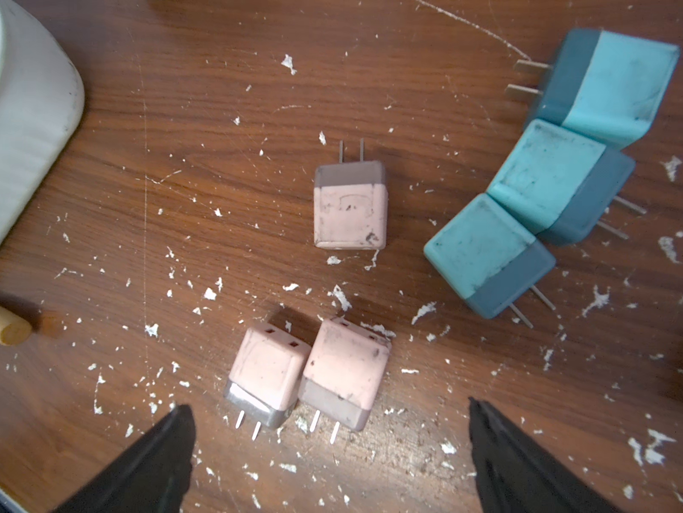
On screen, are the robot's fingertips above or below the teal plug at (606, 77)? below
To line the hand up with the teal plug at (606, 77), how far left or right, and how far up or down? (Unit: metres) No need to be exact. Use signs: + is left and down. (-0.13, -0.10)
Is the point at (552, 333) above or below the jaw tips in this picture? above
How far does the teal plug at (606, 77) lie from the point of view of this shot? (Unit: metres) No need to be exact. 0.13
